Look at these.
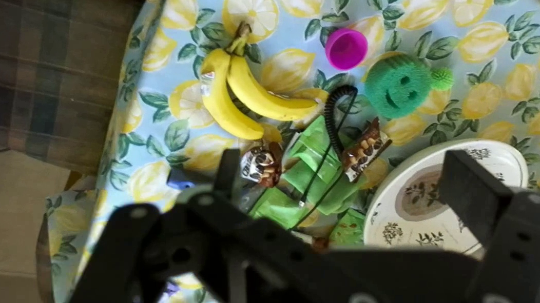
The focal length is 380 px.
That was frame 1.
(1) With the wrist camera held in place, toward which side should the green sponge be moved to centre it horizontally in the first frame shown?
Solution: left
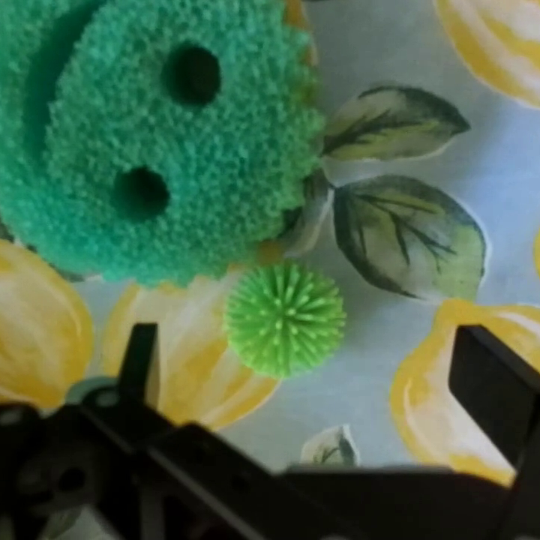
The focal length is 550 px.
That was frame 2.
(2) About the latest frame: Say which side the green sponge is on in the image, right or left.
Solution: left
